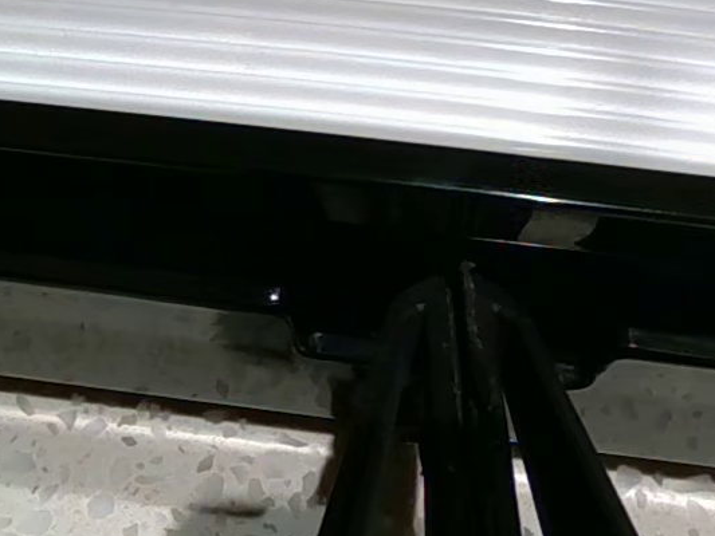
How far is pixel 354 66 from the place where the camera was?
0.400ft

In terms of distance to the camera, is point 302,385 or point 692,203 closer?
point 692,203

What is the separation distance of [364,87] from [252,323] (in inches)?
1.44

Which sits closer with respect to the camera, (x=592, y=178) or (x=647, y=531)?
(x=592, y=178)

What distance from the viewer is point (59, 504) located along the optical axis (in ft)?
0.52

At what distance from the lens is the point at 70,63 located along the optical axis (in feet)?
0.40

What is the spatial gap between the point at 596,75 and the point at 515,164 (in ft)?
0.07

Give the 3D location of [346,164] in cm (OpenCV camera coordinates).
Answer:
(-0.1, -1.3, 11.2)

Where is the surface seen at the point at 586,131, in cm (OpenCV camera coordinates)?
(3.0, -1.8, 11.6)

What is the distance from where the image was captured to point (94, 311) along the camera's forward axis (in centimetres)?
13.0

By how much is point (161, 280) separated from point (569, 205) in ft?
0.19

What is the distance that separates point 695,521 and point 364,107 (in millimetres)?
99

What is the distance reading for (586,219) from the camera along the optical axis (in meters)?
0.11

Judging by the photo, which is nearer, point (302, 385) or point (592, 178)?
point (592, 178)

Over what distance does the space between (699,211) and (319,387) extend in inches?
2.64

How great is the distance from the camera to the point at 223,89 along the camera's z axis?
12.0 centimetres

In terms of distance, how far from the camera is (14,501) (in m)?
0.16

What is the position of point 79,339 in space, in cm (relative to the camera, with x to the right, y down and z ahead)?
(-4.5, 1.2, 14.0)

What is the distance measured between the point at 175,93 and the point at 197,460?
0.07 m

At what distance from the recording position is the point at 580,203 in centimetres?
10.9

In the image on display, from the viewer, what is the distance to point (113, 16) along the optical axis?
127mm
